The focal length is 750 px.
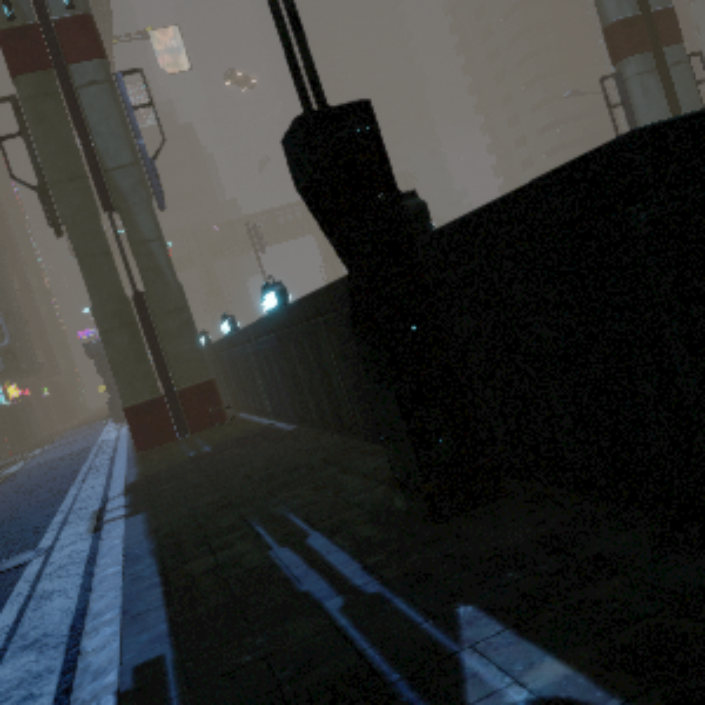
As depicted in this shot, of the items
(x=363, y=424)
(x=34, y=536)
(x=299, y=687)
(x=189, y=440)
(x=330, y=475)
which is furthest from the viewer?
(x=189, y=440)

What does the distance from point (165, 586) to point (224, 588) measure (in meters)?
0.77

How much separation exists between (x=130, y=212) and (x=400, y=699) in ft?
52.7

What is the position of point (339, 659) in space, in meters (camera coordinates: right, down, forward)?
(-0.07, 1.50, 3.66)

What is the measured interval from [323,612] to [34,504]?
37.5 feet

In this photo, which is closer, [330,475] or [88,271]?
[330,475]

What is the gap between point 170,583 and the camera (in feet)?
19.2

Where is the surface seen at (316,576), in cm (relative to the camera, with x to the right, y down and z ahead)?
(-25, 149, 495)

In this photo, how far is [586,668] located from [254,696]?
5.09 feet

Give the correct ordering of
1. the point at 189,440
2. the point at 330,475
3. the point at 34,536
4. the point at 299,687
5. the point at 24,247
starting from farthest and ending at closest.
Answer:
the point at 24,247, the point at 189,440, the point at 34,536, the point at 330,475, the point at 299,687

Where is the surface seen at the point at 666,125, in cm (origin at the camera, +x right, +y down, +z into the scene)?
(151, -110, 370)

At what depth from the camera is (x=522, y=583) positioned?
3864 mm

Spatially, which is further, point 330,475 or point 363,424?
point 363,424

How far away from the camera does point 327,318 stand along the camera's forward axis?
903 cm

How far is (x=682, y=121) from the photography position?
147 inches

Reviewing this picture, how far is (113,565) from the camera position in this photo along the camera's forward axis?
6991 mm

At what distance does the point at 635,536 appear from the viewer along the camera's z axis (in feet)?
13.1

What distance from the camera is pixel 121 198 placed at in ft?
57.0

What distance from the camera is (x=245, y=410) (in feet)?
60.4

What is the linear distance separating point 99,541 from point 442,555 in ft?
16.7

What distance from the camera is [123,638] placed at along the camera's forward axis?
494 cm

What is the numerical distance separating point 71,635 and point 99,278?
42.4 feet
